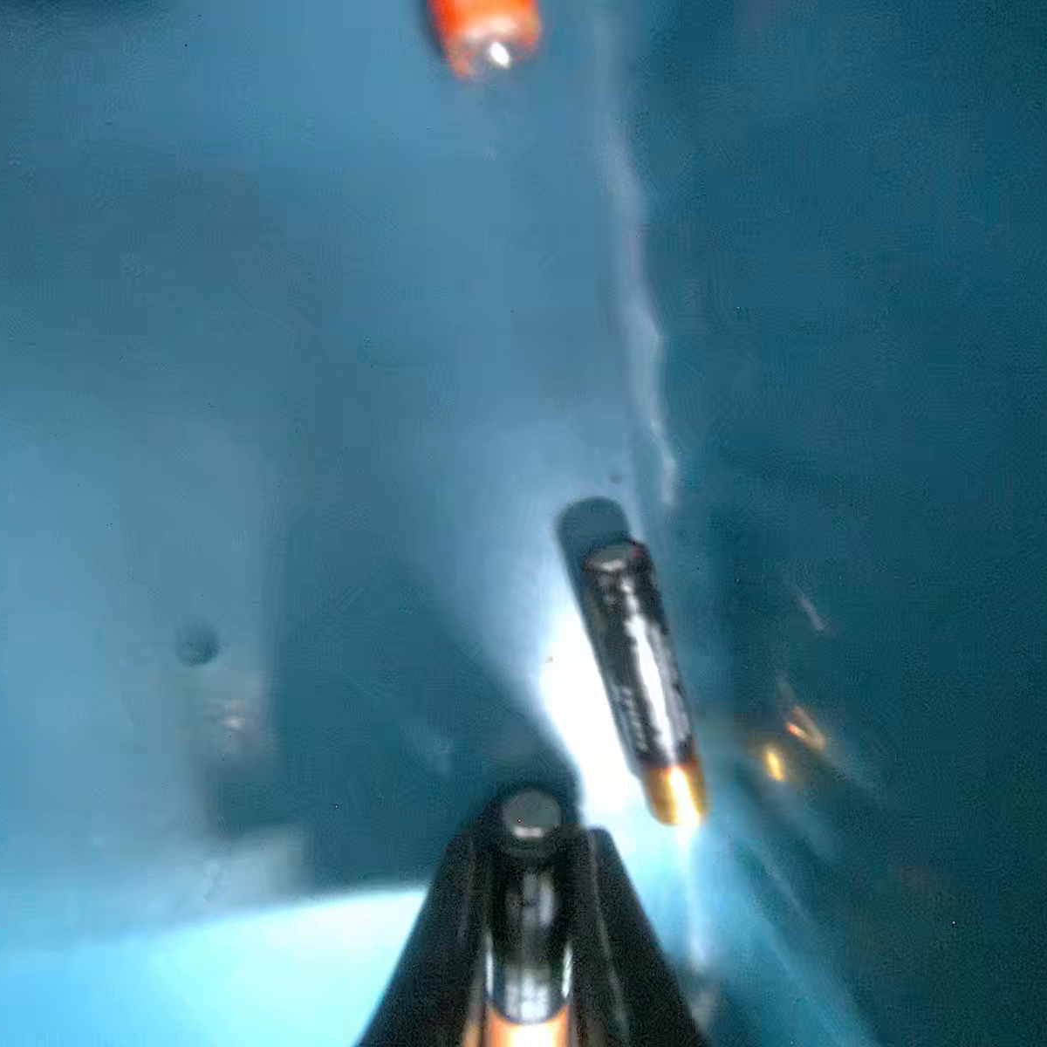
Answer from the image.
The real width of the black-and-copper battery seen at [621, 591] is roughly 11 mm.
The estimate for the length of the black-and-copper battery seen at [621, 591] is 47 mm.
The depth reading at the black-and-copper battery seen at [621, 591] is 84 mm.
